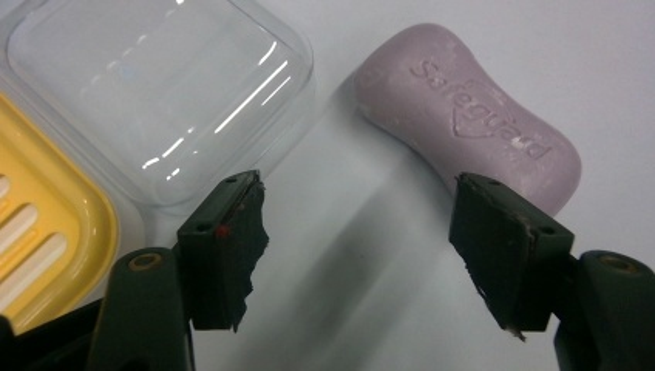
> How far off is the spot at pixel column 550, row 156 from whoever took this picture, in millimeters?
Approx. 117 millimeters
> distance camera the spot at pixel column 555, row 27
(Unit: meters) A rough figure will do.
Approx. 0.17 meters
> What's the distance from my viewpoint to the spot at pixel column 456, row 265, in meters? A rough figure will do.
Approx. 0.14 meters
